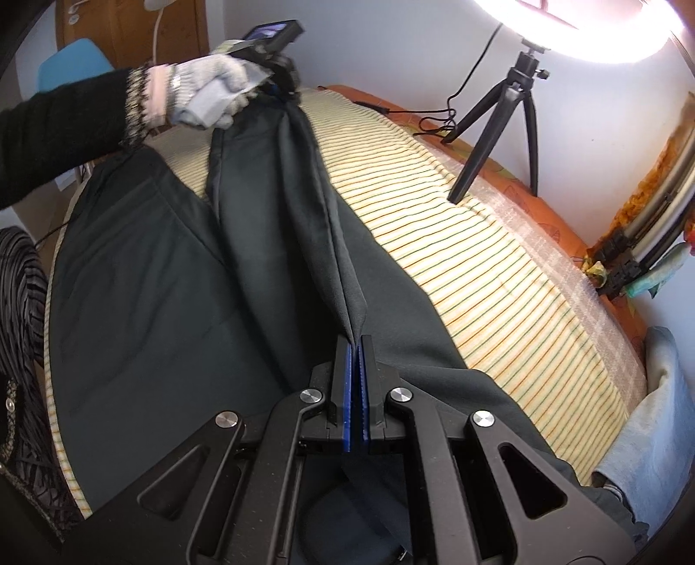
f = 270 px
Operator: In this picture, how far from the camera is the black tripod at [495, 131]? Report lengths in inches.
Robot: Approx. 9.0 in
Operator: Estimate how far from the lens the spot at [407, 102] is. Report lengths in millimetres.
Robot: Approx. 426 mm
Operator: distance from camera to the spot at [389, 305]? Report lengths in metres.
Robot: Approx. 0.187 m
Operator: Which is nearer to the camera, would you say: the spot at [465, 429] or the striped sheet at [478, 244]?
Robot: The spot at [465, 429]
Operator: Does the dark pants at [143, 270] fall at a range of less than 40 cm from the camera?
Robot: Yes
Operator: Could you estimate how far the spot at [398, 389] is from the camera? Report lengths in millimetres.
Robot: Approx. 79 mm
